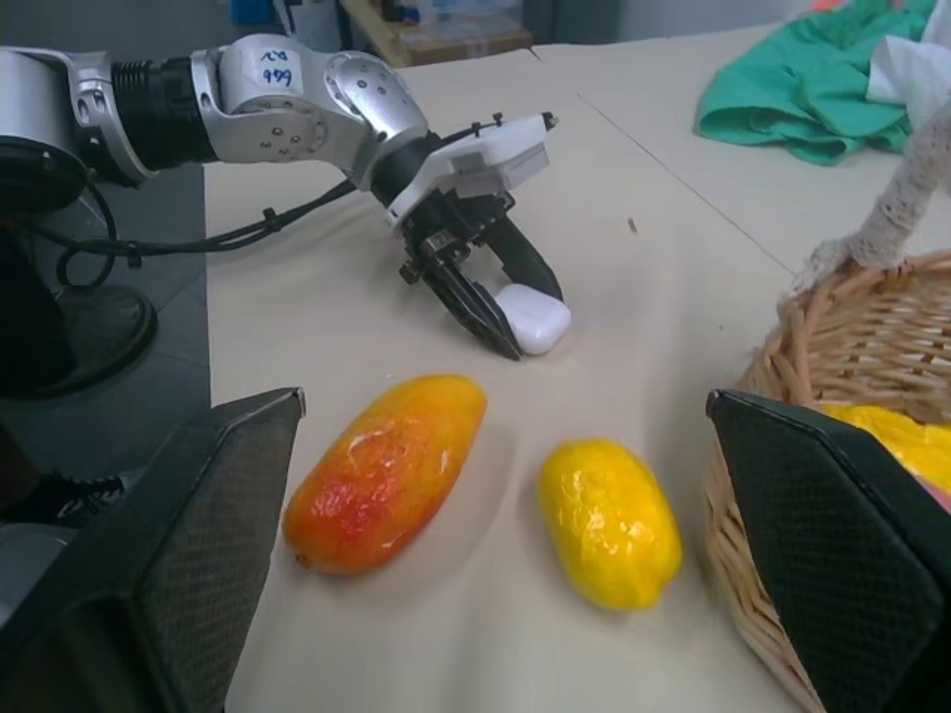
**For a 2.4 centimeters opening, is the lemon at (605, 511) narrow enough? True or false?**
false

